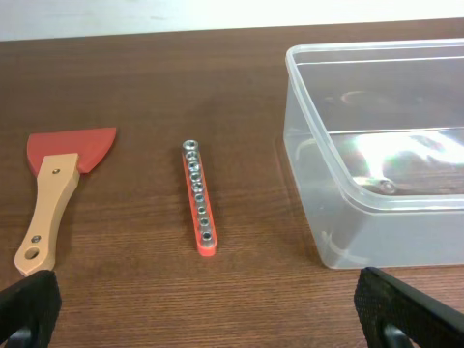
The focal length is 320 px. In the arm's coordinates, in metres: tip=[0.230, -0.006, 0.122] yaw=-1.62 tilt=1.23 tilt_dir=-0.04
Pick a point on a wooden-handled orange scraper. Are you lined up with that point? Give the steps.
Wooden-handled orange scraper: pixel (66, 154)
Going straight down, the gripper lands: below the image
Offset right in the image ≈ -0.148 m
Offset up in the image ≈ 0.194 m
Image right, in the arm's axes = (cos(yaw), sin(yaw)) = (cos(-1.62), sin(-1.62)) = (-0.049, -0.999)
Image up, in the arm's axes = (-sin(yaw), cos(yaw)) = (0.999, -0.049)
Move = offset right × image right + offset up × image up = -0.148 × (-0.049, -0.999) + 0.194 × (0.999, -0.049) = (0.201, 0.138) m
Target = tip + move = (0.230, -0.006) + (0.201, 0.138) = (0.431, 0.132) m
Distance to move = √(0.201² + 0.138²) = 0.244 m
Lined up (within 0.02 m)? 0.244 ≥ 0.02, so no
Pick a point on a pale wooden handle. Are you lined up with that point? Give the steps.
Pale wooden handle: pixel (59, 175)
Going straight down, the gripper lands: below the image
Offset right in the image ≈ -0.144 m
Offset up in the image ≈ 0.163 m
Image right, in the arm's axes = (cos(yaw), sin(yaw)) = (cos(-1.62), sin(-1.62)) = (-0.049, -0.999)
Image up, in the arm's axes = (-sin(yaw), cos(yaw)) = (0.999, -0.049)
Move = offset right × image right + offset up × image up = -0.144 × (-0.049, -0.999) + 0.163 × (0.999, -0.049) = (0.170, 0.136) m
Target = tip + move = (0.230, -0.006) + (0.170, 0.136) = (0.400, 0.130) m
Distance to move = √(0.170² + 0.136²) = 0.218 m
Lined up (within 0.02 m)? 0.218 ≥ 0.02, so no
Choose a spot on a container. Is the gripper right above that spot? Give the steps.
Container: pixel (400, 124)
Going straight down, the gripper lands: below the image
Offset right in the image ≈ 0.211 m
Offset up in the image ≈ 0.245 m
Image right, in the arm's axes = (cos(yaw), sin(yaw)) = (cos(-1.62), sin(-1.62)) = (-0.049, -0.999)
Image up, in the arm's axes = (-sin(yaw), cos(yaw)) = (0.999, -0.049)
Move = offset right × image right + offset up × image up = 0.211 × (-0.049, -0.999) + 0.245 × (0.999, -0.049) = (0.234, -0.223) m
Target = tip + move = (0.230, -0.006) + (0.234, -0.223) = (0.464, -0.229) m
Distance to move = √(0.234² + (-0.223)²) = 0.323 m
Lined up (within 0.02 m)? 0.323 ≥ 0.02, so no
